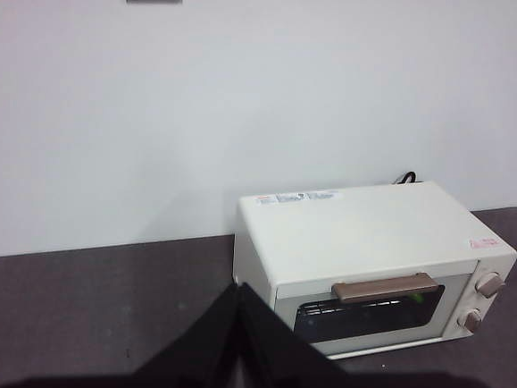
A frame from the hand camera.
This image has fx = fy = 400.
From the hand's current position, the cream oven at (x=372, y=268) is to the right.
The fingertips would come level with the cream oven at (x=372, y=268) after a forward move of 36.5 cm.
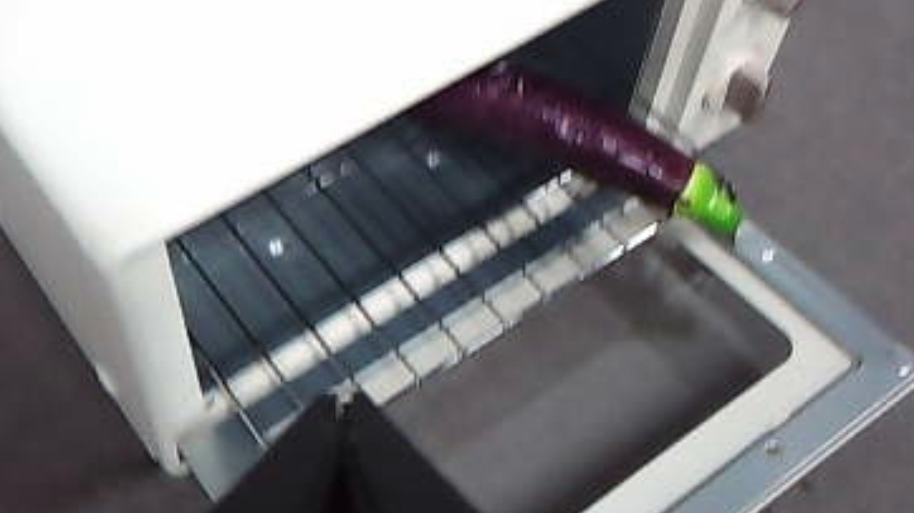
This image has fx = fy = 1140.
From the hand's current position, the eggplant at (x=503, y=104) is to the right.
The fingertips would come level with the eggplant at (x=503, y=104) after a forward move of 40.0 cm.
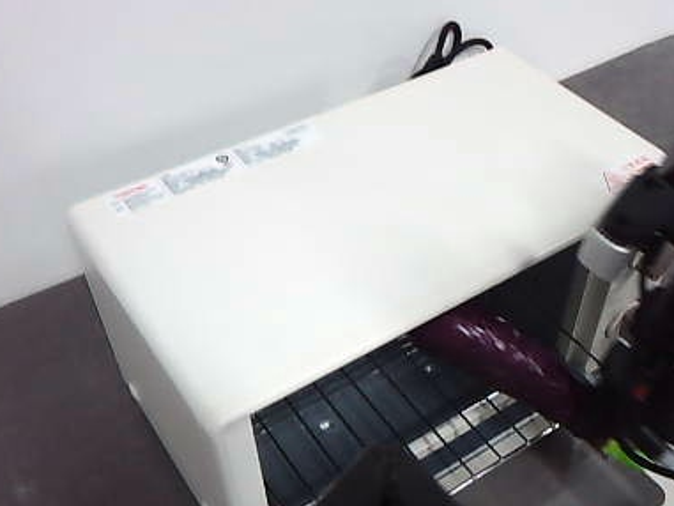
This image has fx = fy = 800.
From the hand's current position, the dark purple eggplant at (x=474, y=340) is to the right.
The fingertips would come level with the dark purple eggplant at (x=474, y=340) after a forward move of 34.3 cm.
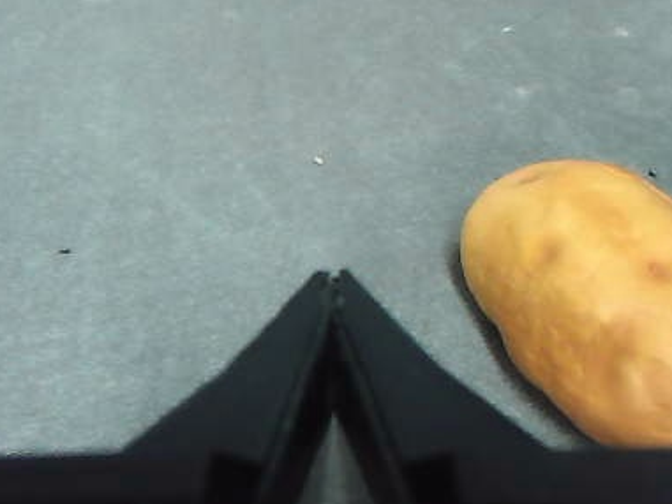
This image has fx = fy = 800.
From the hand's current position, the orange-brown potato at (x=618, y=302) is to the right.
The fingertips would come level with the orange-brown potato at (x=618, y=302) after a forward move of 6.3 cm.
